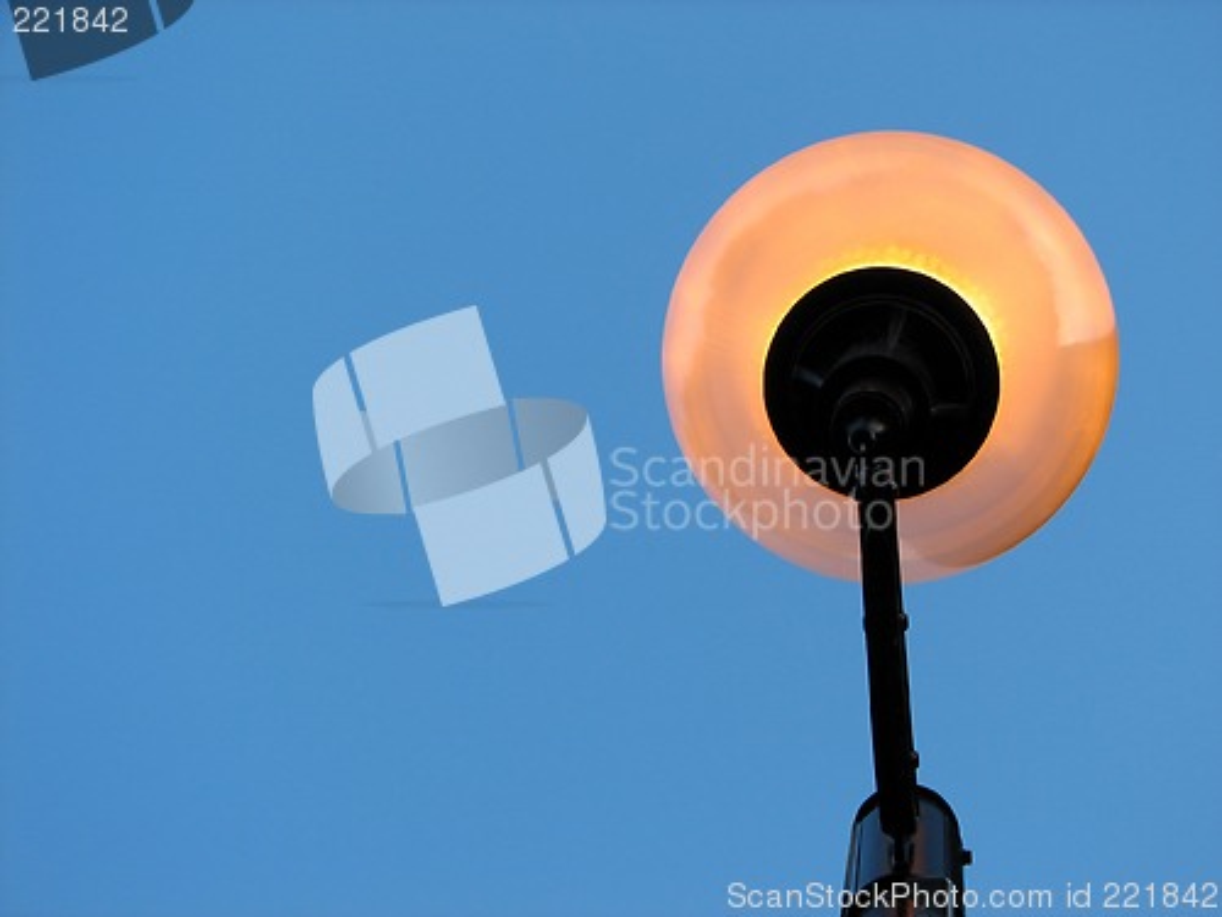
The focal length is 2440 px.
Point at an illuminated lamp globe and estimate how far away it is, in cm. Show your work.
Pixel: (898, 294)
Edge pixels: (668, 343), (1113, 353)
Size in pixels = sqrt((1113 - 668)^2 + (353 - 343)^2) = 445 px
Physical size: about 44.0 cm
Distance = focal length * physical size / size in pixels = 2440 * 44.0 / 445 = 241.3 cm
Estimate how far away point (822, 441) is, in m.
2.356
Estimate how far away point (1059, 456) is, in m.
2.392
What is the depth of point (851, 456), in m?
2.296
